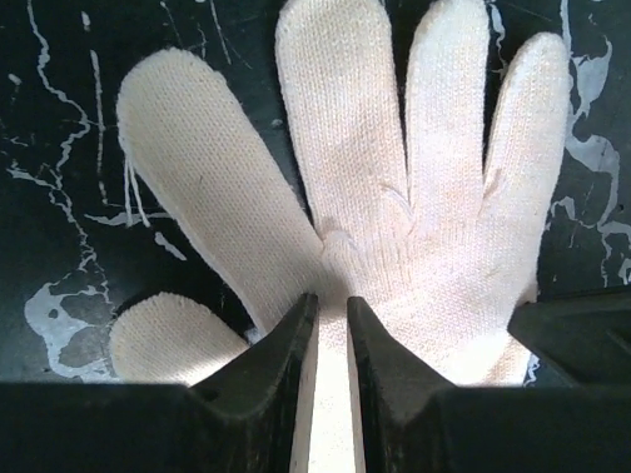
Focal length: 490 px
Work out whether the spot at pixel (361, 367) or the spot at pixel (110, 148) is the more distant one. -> Looks like the spot at pixel (110, 148).
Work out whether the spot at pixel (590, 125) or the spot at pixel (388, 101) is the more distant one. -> Looks like the spot at pixel (590, 125).
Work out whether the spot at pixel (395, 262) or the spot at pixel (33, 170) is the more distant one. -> Looks like the spot at pixel (395, 262).
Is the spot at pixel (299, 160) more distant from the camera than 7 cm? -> yes
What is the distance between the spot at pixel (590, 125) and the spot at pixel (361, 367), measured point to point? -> Looks like 12.7 cm.
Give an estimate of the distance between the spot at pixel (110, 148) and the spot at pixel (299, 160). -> Looks like 4.7 cm.
